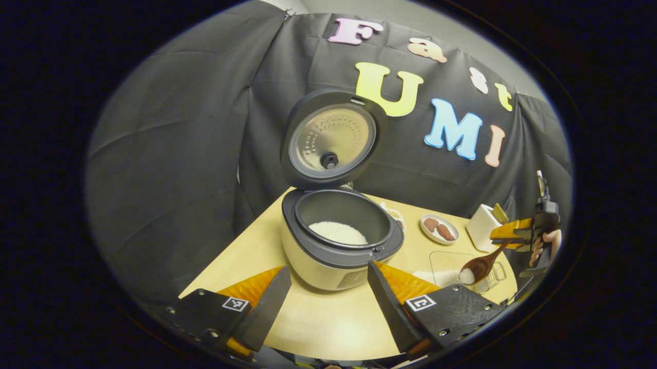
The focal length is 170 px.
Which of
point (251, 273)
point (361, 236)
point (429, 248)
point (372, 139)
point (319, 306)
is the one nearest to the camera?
point (319, 306)

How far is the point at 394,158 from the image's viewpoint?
789 mm

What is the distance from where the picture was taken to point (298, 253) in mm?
268

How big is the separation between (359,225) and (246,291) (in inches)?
16.09

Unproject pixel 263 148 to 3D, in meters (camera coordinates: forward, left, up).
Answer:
(0.826, 0.365, 0.262)

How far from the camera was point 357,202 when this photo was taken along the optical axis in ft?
1.485

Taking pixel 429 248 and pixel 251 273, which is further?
pixel 429 248

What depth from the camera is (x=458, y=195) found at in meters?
0.800

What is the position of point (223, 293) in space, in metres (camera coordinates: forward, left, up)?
(0.070, 0.071, -0.078)

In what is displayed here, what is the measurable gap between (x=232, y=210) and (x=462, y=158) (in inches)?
54.24

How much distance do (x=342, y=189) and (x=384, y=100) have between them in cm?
59.3

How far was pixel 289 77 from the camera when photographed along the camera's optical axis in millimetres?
646

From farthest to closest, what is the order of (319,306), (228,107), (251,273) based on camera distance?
(228,107) > (251,273) > (319,306)

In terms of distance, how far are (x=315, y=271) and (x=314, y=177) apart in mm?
258

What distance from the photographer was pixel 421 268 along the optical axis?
40.6 centimetres

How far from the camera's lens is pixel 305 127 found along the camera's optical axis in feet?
0.994

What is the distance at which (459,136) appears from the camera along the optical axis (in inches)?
25.87

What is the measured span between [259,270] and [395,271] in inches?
13.11

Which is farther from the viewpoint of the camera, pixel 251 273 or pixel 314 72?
pixel 314 72

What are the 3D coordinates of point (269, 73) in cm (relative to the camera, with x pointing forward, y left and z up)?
(62.5, 32.7, 72.8)

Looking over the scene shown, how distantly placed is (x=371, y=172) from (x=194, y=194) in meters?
0.895

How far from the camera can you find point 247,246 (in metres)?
0.381
